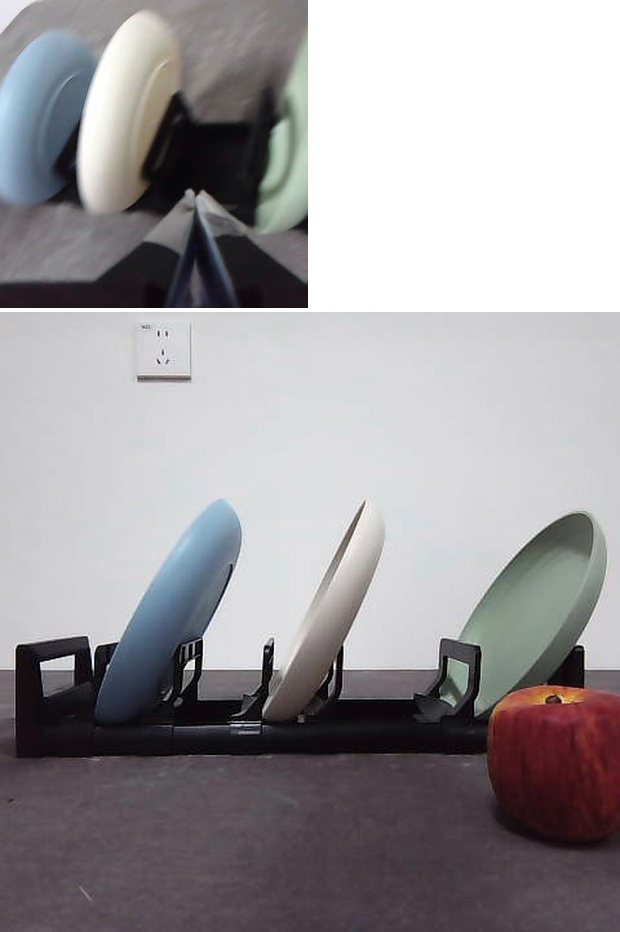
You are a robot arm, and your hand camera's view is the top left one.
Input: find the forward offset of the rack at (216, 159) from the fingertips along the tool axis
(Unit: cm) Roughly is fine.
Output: I'd say 29 centimeters.
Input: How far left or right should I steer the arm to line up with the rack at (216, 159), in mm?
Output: Roughly 23 millimeters to the right.
